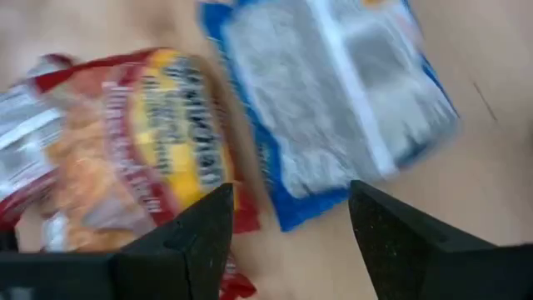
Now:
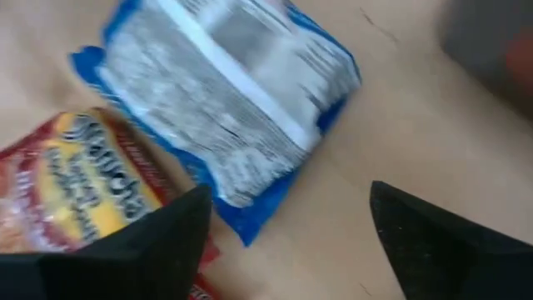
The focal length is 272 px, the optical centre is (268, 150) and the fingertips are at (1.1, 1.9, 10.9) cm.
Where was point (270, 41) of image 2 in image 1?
[397, 76]
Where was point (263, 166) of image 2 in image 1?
[333, 172]
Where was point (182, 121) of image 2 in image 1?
[281, 105]
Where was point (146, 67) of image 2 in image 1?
[273, 46]
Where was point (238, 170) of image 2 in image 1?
[308, 165]
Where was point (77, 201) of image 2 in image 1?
[161, 133]
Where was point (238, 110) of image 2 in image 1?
[339, 118]
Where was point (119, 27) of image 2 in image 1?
[260, 2]
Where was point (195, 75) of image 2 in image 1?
[315, 73]
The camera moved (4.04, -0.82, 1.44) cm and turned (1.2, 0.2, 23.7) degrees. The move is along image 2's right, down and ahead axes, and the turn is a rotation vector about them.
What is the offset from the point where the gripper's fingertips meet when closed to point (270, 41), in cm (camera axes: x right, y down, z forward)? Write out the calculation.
Match in image 1: (397, 76)
Lens distortion: small
Without the rotation = (397, 76) rotated by (-1.2, -0.2, -23.7) degrees = (356, 37)
Shift in x = 356 - 270 = 86 px
Pixels from centre = 356 - 268 = 88 px
Depth = (focal length * move right - pixels from centre * move ahead) / shift = (272 * 4.04 - 88 * 1.44) / 86 = (1098.88 - 126.72) / 86 = 972.16 / 86 = 11.3 cm
Right of the camera = (x - centre x) * depth / focal length = (270 - 268) * 11.3 / 272 = 0.1 cm
Down from the camera = (y - centre y) * depth / focal length = (41 - 150) * 11.3 / 272 = -4.5 cm
From the fingertips = (right, down, depth) - fingertips = (0.1, -4.5, 11.3) - (1.1, 1.9, 10.9) = (-1.0, -6.4, 0.4) cm
Between the fingers? no
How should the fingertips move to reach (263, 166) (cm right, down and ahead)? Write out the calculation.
Match in image 1: (333, 172)
Lens distortion: small
Without the rotation = (333, 172) rotated by (-1.2, -0.2, -23.7) degrees = (337, 150)
Shift in x = 337 - 263 = 74 px
Pixels from centre = 337 - 268 = 69 px
Depth = (focal length * move right - pixels from centre * move ahead) / shift = (272 * 4.04 - 69 * 1.44) / 74 = (1098.88 - 99.36) / 74 = 999.52 / 74 = 13.5 cm
Right of the camera = (x - centre x) * depth / focal length = (263 - 268) * 13.5 / 272 = -0.2 cm
Down from the camera = (y - centre y) * depth / focal length = (166 - 150) * 13.5 / 272 = 0.8 cm
From the fingertips = (right, down, depth) - fingertips = (-0.2, 0.8, 13.5) - (1.1, 1.9, 10.9) = (-1.3, -1.1, 2.6) cm
Between the fingers? no
